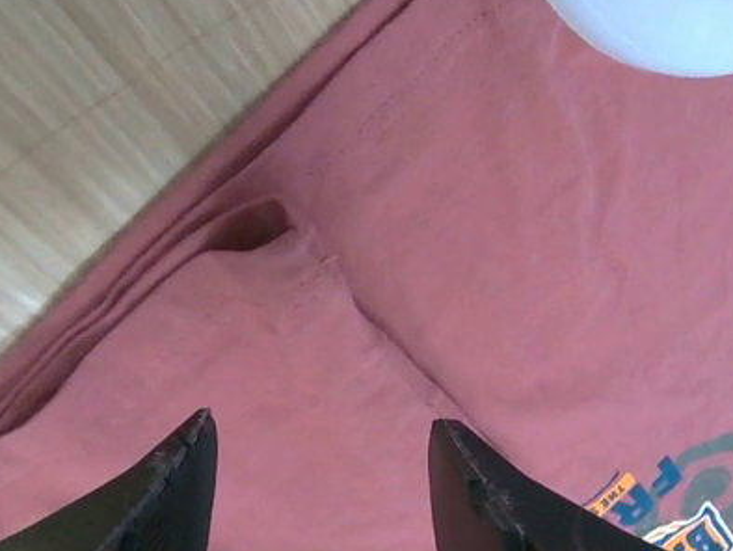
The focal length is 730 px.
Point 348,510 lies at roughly 10.1 inches from the camera.
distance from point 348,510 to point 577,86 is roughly 6.3 inches
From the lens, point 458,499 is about 4.3 inches away.
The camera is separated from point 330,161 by 7.8 inches.
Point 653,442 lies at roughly 13.2 inches from the camera.
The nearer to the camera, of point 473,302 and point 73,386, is point 73,386.
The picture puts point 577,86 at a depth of 8.9 inches.
